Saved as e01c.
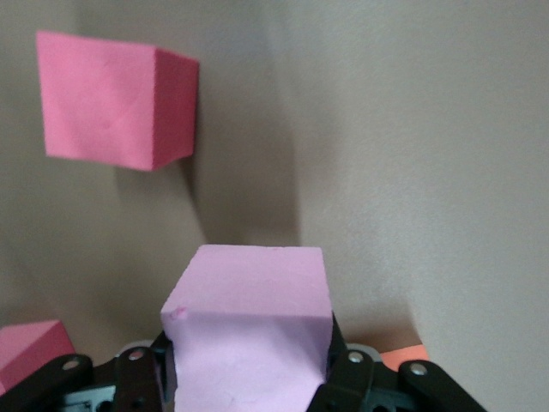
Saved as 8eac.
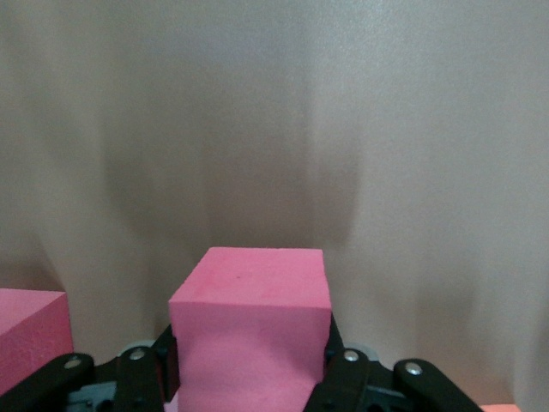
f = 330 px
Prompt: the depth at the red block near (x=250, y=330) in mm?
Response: 120 mm.

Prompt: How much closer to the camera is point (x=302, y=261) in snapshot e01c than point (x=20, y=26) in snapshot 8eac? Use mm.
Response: 29 mm.

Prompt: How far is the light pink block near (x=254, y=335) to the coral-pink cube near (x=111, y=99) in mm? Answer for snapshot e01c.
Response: 129 mm.

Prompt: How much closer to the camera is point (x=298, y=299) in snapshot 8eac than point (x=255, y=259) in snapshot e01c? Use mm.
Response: 35 mm.

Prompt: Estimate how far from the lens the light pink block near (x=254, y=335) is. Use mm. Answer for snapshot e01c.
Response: 118 mm.

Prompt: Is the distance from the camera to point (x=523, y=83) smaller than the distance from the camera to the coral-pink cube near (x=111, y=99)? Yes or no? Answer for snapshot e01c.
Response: No.

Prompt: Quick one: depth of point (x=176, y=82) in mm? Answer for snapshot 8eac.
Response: 185 mm.

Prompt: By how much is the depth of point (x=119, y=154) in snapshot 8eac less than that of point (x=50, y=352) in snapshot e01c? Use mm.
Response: 75 mm.

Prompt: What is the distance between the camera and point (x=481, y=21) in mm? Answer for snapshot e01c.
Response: 183 mm.

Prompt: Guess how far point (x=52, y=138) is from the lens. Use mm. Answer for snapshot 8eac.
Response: 197 mm.

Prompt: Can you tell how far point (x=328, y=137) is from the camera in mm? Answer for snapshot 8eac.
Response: 185 mm.

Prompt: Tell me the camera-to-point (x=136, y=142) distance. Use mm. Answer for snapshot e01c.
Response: 166 mm.

